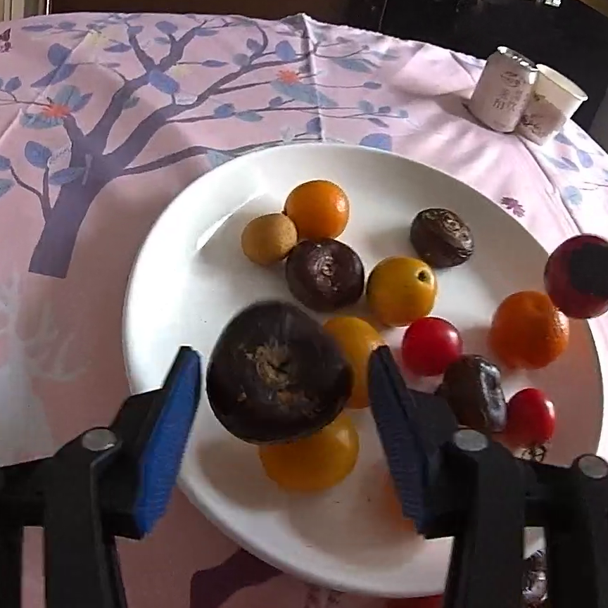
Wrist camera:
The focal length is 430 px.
In terms of width, is the dark brown fruit seen at [277, 383] smaller than 2 cm?
[A] No [B] Yes
Answer: [A] No
In the wrist camera image, does the dark brown fruit seen at [277, 383] need to be moved right or left to be at the white plate seen at [176, 282]?
[A] left [B] right
Answer: [A] left
Toward the white plate seen at [176, 282] in the image: is the dark brown fruit seen at [277, 383] moved up or down?
[A] down [B] up
Answer: [B] up
